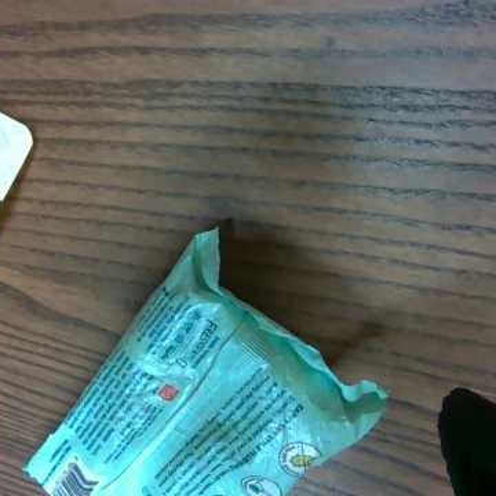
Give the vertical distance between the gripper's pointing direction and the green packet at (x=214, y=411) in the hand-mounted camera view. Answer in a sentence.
Viewed through the wrist-mounted camera, the green packet at (x=214, y=411) is displaced vertically from the gripper's boresight by 0.030 meters down.

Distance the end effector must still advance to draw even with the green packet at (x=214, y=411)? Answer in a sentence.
The green packet at (x=214, y=411) lies ahead of the gripper tips, along the gripper axis, by 0.030 meters.

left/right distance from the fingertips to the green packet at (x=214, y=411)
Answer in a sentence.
The lateral move that lines the hand up with the green packet at (x=214, y=411) is 0.004 meters left.

